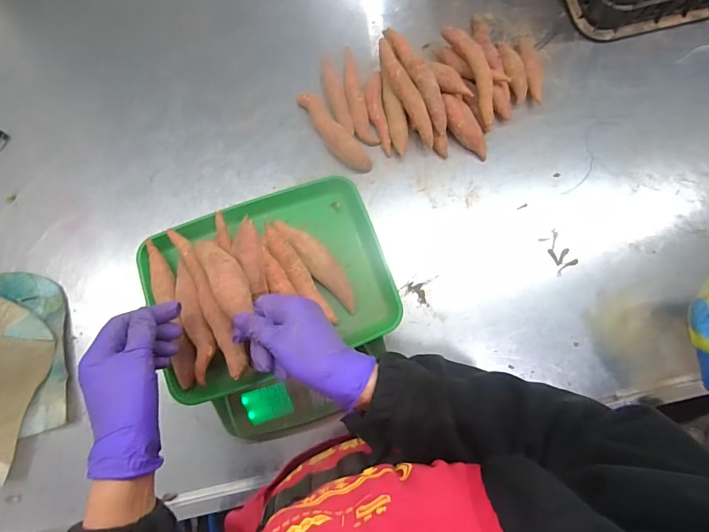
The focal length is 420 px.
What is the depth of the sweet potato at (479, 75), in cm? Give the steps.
Edges: (446, 26), (491, 129)
Real size ≈ 17.8 cm
Apparent size = √((491 − 446)² + (129 − 26)²) = 112 px
Depth = focal length × real size / apparent size = 420 × 17.8 / 112 = 66.8 cm
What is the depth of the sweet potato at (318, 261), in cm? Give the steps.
Edges: (279, 220), (354, 312)
Real size ≈ 14.8 cm
Apparent size = √((354 − 279)² + (312 − 220)²) = 119 px
Depth = focal length × real size / apparent size = 420 × 14.8 / 119 = 52.2 cm
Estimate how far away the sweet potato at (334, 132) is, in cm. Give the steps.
Edges: (298, 96), (368, 171)
Real size ≈ 16.8 cm
Apparent size = √((368 − 298)² + (171 − 96)²) = 103 px
Depth = focal length × real size / apparent size = 420 × 16.8 / 103 = 68.5 cm
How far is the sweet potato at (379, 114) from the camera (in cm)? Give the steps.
Edges: (374, 72), (387, 157)
Real size ≈ 14.2 cm
Apparent size = √((387 − 374)² + (157 − 72)²) = 86 px
Depth = focal length × real size / apparent size = 420 × 14.2 / 86 = 69.3 cm
